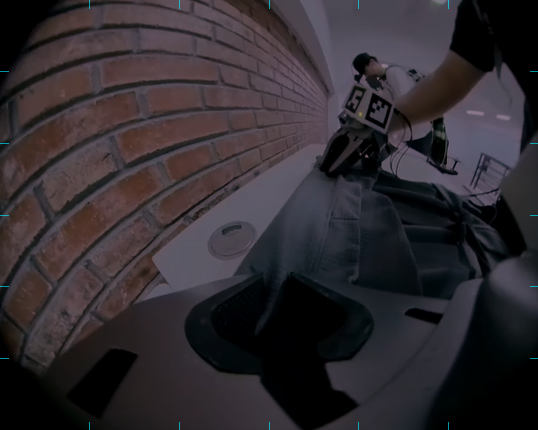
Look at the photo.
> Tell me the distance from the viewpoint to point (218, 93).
22.5 centimeters
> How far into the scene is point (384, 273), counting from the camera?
9.3 centimeters
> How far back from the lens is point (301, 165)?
37.1 centimeters
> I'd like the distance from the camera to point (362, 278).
9.8 centimeters
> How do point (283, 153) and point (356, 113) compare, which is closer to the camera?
point (356, 113)
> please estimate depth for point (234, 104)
27.5 centimeters
